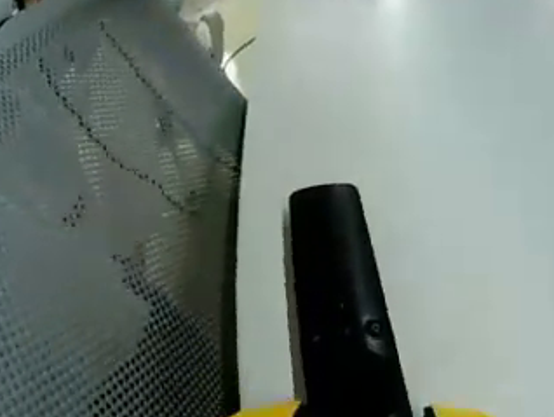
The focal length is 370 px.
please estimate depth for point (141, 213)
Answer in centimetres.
20.2

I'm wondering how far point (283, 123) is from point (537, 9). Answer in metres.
0.521

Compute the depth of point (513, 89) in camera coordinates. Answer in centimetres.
26.3

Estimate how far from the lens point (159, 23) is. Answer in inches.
9.9

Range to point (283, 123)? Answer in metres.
0.273

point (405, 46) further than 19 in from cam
No

